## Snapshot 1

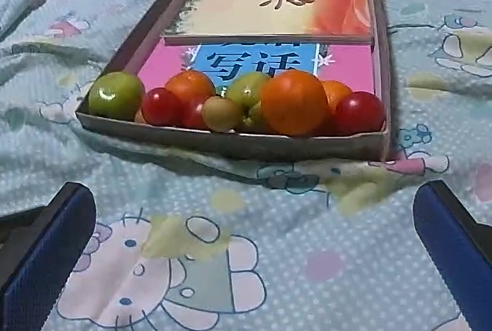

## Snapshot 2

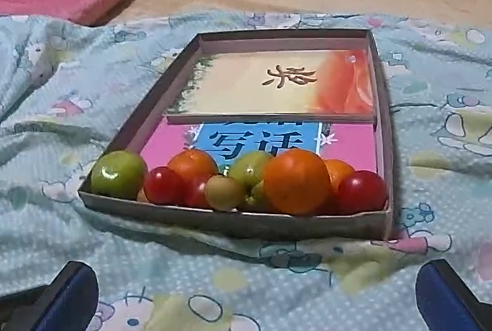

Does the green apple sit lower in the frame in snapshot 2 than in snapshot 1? Yes
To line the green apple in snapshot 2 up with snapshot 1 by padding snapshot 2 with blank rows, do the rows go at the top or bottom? Bottom
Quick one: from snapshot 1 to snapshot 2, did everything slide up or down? Down
